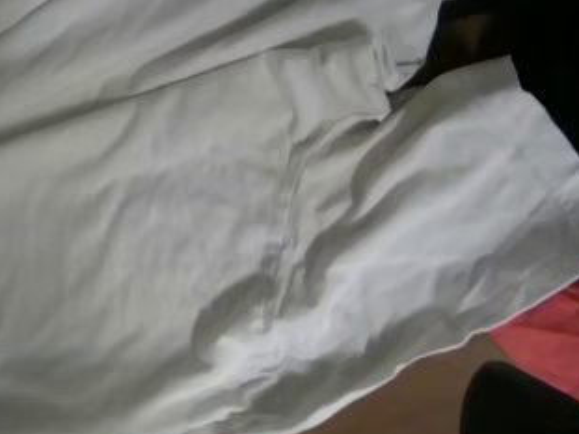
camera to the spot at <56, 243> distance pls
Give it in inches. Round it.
15 inches

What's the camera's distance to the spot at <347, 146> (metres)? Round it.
0.37 metres

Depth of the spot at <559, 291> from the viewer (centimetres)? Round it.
36 centimetres

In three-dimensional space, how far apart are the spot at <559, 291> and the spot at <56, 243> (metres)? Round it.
0.30 metres

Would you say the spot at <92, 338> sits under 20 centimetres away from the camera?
nope

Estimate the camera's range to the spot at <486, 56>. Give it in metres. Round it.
0.35 metres

